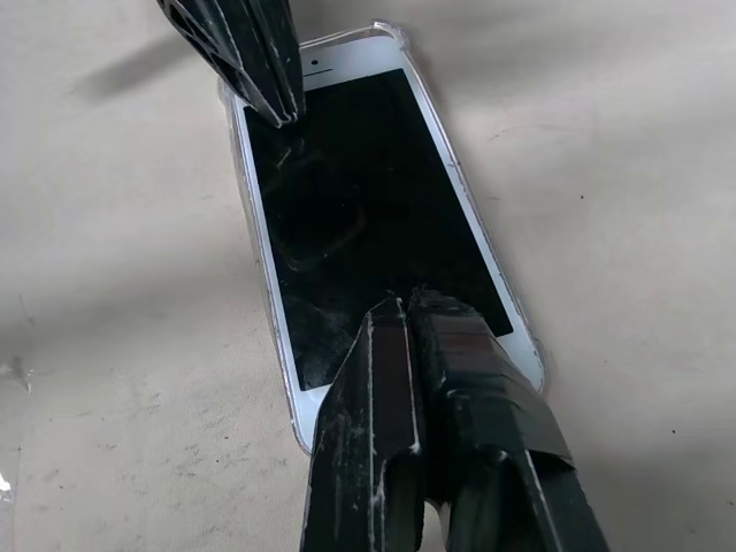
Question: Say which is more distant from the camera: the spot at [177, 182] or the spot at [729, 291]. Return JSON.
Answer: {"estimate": "spot at [177, 182]"}

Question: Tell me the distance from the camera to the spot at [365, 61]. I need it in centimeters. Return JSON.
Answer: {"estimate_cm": 13}

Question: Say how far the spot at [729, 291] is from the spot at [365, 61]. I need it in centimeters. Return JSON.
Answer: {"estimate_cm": 11}

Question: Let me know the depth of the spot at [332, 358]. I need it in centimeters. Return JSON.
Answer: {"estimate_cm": 10}

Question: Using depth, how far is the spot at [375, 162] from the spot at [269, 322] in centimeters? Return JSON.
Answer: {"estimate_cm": 5}

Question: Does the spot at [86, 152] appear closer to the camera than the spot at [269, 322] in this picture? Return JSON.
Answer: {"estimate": false}

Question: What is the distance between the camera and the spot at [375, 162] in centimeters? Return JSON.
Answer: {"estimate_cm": 12}

